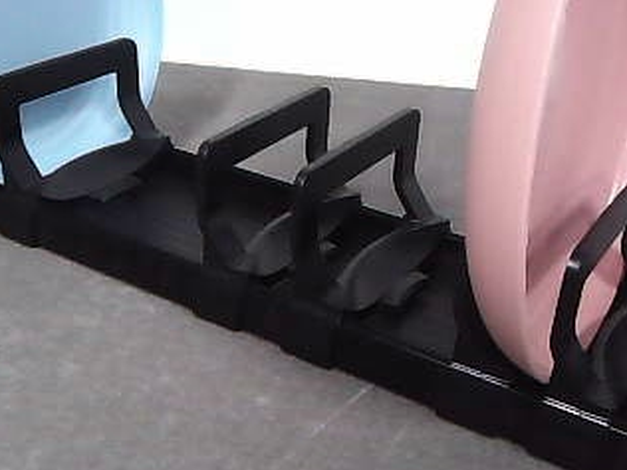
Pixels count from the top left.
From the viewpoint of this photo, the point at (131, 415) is 32.9 cm away.
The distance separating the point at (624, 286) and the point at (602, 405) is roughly 9.2 cm.
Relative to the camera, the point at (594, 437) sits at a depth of 32.1 cm.
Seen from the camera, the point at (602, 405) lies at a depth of 32.5 cm.
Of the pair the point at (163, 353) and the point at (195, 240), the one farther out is the point at (195, 240).
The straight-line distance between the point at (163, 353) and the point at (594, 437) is 16.8 cm.
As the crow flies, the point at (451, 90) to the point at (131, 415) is 46.0 cm.
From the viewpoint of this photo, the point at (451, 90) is 71.7 cm away.
